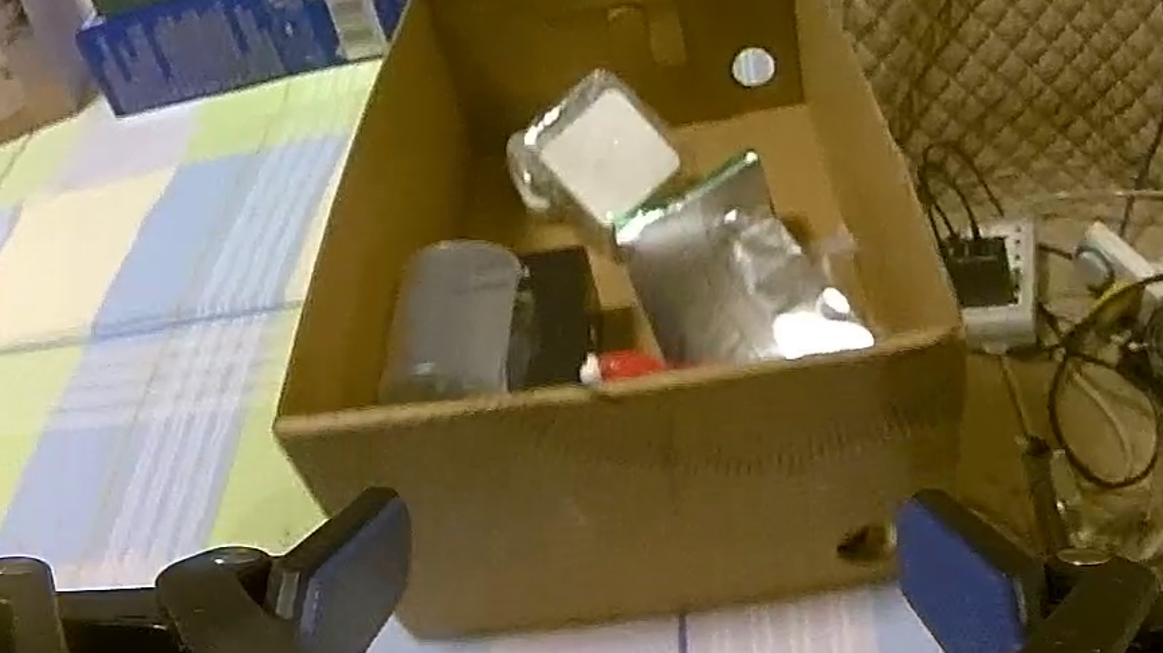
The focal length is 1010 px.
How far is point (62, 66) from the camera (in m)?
0.785
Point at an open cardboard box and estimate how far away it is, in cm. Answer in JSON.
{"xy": [632, 480], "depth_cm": 31.4}
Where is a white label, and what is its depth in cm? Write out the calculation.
Pixel: (598, 152)
Endpoints: (578, 115), (643, 200)
Apparent span = sqrt((643 - 578)^2 + (200 - 115)^2) = 107 px
Actual span: about 5.7 cm
Depth = focal length * actual span / apparent span = 1010 * 5.7 / 107 = 53.8 cm
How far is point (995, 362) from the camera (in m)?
0.835
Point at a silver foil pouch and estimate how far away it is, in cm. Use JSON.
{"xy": [739, 286], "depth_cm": 41.3}
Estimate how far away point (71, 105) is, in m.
0.797
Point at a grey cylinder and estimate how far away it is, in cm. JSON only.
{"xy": [458, 319], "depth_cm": 40.8}
